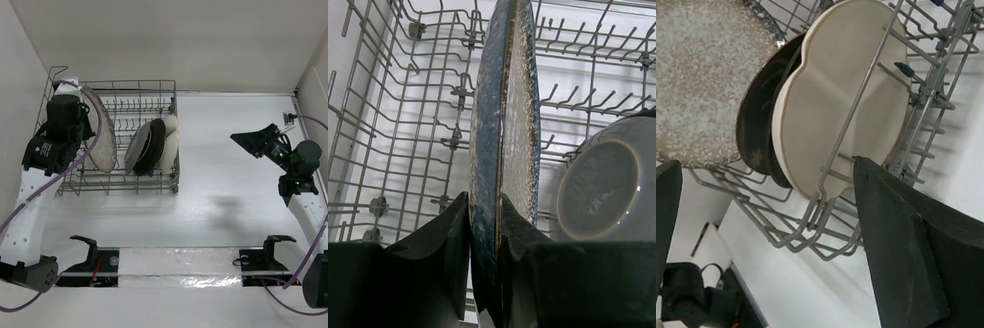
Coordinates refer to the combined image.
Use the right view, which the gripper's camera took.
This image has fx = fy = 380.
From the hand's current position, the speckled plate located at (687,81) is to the left.
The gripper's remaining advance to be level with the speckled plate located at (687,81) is thirty-one centimetres.
